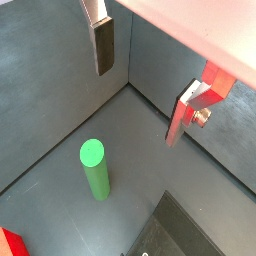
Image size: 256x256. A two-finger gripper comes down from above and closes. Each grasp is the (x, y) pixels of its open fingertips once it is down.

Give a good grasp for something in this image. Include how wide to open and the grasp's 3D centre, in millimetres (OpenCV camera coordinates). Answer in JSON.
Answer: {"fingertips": [[77, 174], [112, 158]], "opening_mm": 54, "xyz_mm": [-43, 41, 230]}

